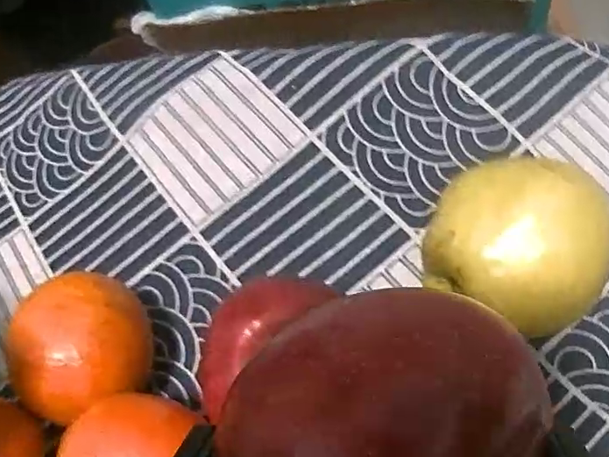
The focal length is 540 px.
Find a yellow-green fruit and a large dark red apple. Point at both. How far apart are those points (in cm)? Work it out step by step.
Yellow-green fruit: at (520, 234), depth ≈ 17.6 cm
Large dark red apple: at (384, 436), depth ≈ 7.9 cm
Difference in the image plane ≈ 6.2 cm
Depth difference = 17.6 − 7.9 = 9.7 cm
Straight-line distance = √(difference in the image plane² + depth difference²) = √(6.2² + 9.7²) = 11.5 cm
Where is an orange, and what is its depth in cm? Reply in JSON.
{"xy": [81, 333], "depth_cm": 17.7}
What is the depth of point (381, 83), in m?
0.26
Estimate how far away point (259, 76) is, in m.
0.26
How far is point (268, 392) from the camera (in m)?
0.09
